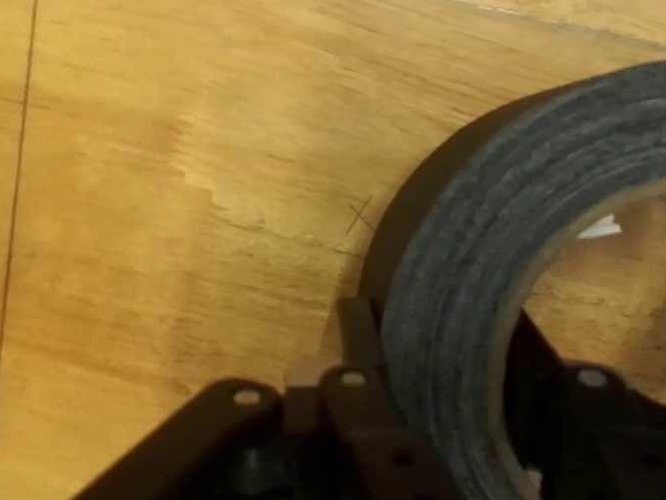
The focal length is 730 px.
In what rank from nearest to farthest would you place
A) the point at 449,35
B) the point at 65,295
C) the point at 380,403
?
the point at 380,403 < the point at 449,35 < the point at 65,295

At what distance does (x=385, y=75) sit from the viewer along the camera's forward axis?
22.9cm

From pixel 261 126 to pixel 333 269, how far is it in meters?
0.052

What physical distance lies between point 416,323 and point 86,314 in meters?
0.150

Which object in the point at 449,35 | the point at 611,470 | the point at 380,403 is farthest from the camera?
the point at 449,35

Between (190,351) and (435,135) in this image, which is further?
(190,351)

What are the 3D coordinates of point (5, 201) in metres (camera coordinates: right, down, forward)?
(-0.112, -0.017, 0.245)

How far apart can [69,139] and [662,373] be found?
21.1cm

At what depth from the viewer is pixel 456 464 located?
0.145 metres

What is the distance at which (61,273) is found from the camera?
0.816ft

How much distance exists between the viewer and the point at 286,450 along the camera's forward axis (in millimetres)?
117

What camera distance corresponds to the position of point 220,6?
22.8 cm

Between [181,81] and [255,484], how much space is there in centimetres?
15.3

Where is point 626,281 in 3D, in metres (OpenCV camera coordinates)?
(0.094, 0.010, 0.239)

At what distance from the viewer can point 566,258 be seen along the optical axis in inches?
9.33

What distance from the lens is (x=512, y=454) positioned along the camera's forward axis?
14.6 cm

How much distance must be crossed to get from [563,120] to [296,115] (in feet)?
0.364

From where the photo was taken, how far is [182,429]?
0.358 feet

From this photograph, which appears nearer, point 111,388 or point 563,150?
point 563,150

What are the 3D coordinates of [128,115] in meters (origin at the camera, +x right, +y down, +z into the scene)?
(-0.067, -0.044, 0.236)

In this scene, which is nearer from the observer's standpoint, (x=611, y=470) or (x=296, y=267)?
(x=611, y=470)

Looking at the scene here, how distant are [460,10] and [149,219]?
12.0 cm

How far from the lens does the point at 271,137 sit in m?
0.235
